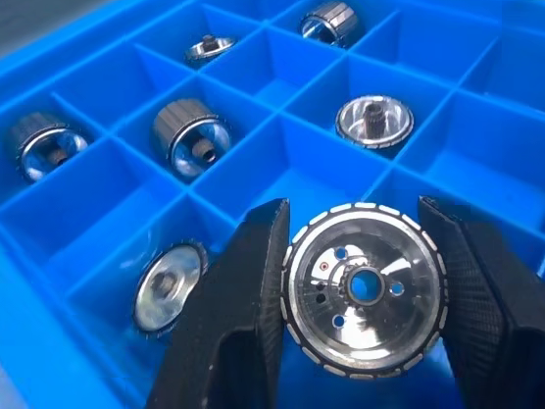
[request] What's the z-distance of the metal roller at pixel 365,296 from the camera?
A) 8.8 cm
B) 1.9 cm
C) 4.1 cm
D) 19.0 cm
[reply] A) 8.8 cm
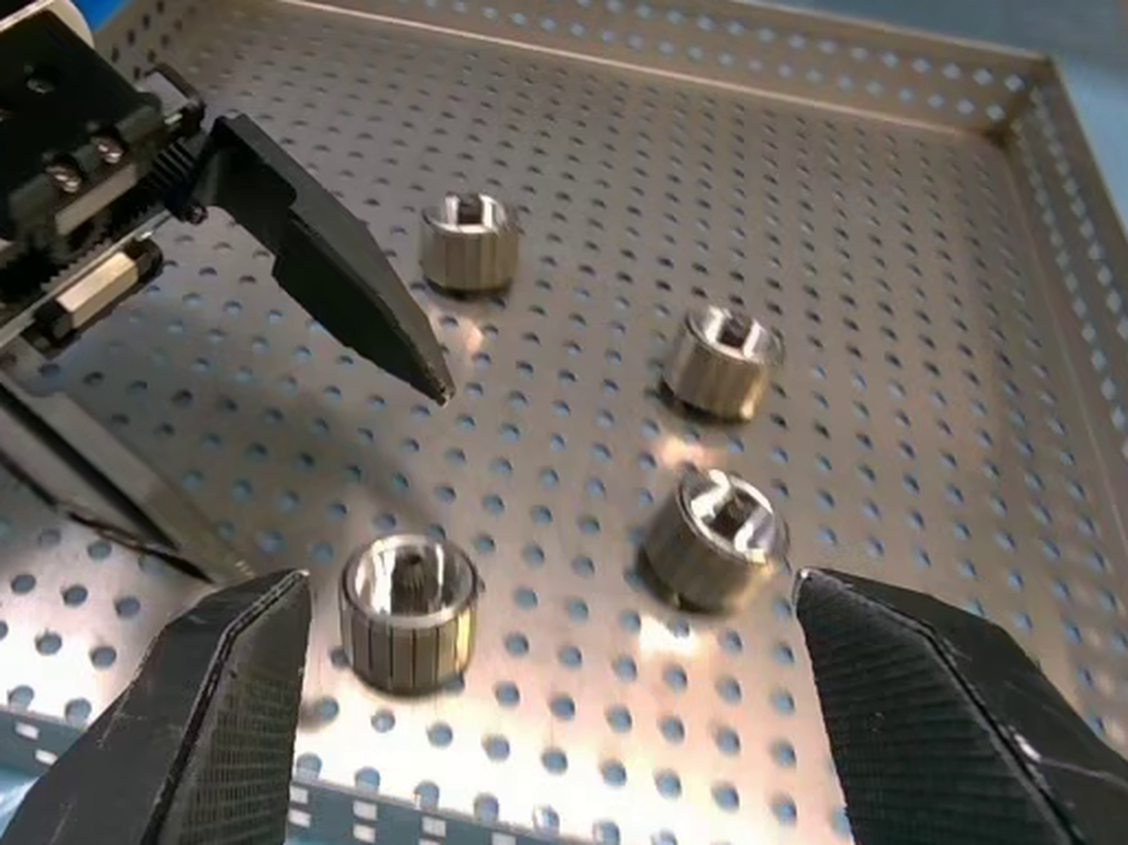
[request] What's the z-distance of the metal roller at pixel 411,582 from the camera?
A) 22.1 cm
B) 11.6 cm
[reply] A) 22.1 cm
